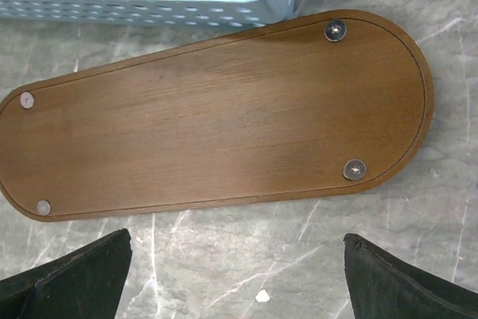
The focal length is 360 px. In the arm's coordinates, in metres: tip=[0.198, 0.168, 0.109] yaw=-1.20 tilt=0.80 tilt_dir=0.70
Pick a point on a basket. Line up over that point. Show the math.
Basket: pixel (240, 11)
Spot straight below the gripper: (288, 204)
Error right in the image ≈ -0.011 m
Error up in the image ≈ 0.104 m
Image right, in the arm's axes = (cos(yaw), sin(yaw)) = (cos(-1.20), sin(-1.20)) = (0.362, -0.932)
Image up, in the arm's axes = (-sin(yaw), cos(yaw)) = (0.932, 0.362)
Move = error right × image right + error up × image up = -0.011 × (0.362, -0.932) + 0.104 × (0.932, 0.362) = (0.093, 0.048) m
Goal = tip + move = (0.198, 0.168) + (0.093, 0.048) = (0.291, 0.216) m
Distance to move = √(0.093² + 0.048²) = 0.105 m
Lined up already (within 0.02 m)? 0.105 ≥ 0.02, so no
